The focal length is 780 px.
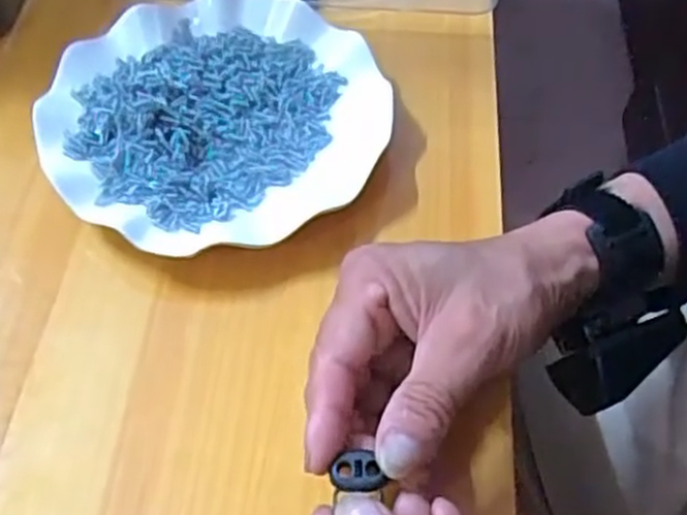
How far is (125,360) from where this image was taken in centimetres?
37.0

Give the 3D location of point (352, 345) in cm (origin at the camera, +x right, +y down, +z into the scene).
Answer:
(0.4, 3.3, 29.6)

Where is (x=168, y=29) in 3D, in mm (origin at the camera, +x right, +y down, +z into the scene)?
(-103, -135, 471)

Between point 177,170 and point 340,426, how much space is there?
18.0cm

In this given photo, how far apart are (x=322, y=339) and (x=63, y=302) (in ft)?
0.504

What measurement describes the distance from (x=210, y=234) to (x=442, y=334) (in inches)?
5.47

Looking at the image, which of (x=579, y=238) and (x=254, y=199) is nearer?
(x=579, y=238)

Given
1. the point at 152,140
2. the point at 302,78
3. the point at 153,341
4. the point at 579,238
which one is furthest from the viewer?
the point at 302,78

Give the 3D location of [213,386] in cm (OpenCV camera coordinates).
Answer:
(-5.9, 5.9, 36.0)

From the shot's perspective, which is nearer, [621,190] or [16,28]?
[621,190]

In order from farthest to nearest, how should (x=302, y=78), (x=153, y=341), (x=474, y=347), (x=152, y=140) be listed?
(x=302, y=78)
(x=152, y=140)
(x=153, y=341)
(x=474, y=347)

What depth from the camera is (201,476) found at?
0.336 meters

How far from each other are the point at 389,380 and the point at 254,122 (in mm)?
181

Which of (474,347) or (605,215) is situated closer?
(474,347)

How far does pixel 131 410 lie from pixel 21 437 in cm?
4.8

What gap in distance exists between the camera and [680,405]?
0.430 meters

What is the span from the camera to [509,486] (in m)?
0.336

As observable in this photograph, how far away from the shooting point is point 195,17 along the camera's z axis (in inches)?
18.75

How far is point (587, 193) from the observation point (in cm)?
34.7

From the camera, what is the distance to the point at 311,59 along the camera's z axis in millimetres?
461

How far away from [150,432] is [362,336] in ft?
0.375

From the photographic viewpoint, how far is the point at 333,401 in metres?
0.290

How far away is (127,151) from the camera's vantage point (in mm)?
409
